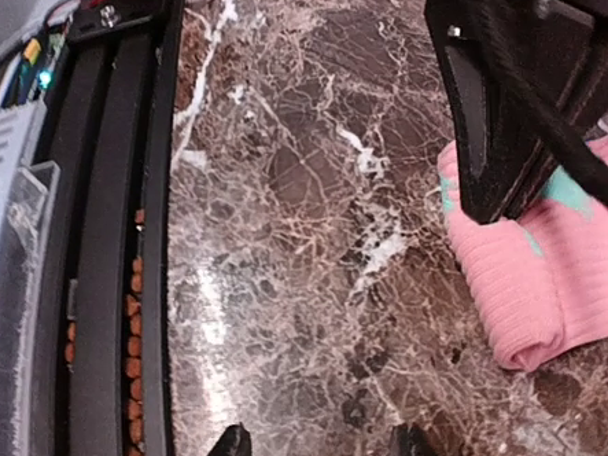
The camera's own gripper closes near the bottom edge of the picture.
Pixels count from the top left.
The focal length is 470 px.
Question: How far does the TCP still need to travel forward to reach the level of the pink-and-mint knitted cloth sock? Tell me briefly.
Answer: About 2.3 inches along the axis.

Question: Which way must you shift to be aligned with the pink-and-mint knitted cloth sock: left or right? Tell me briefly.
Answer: I'd say right.

